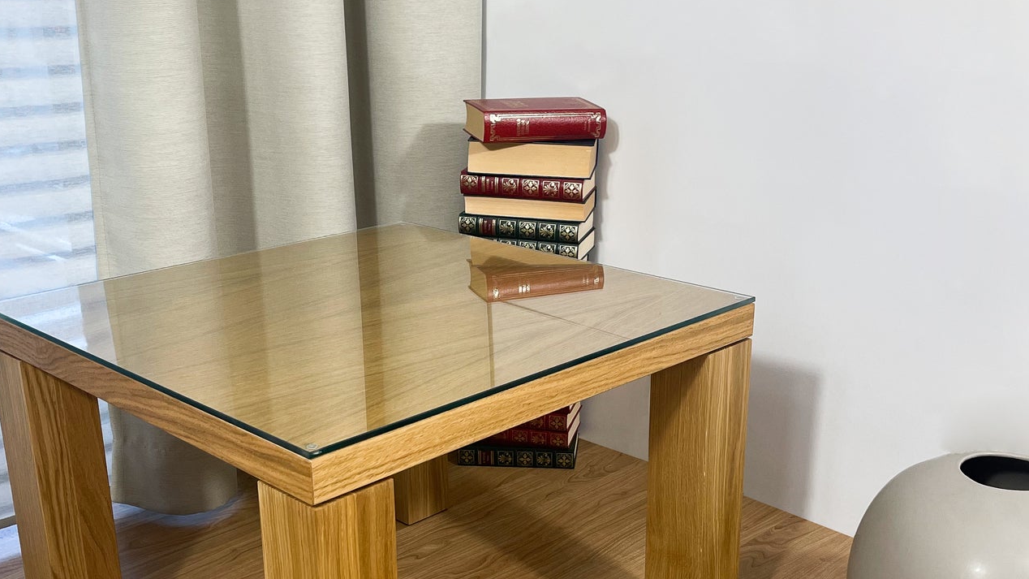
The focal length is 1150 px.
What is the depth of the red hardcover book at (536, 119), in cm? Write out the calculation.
Endpoints: (466, 121), (606, 118)
True span ≈ 22.2 cm
Span in the image = √((606 - 466)² + (121 - 118)²) = 140 px
Distance from the camera = focal length · true span / span in the image = 1150 · 22.2 / 140 = 182.4 cm
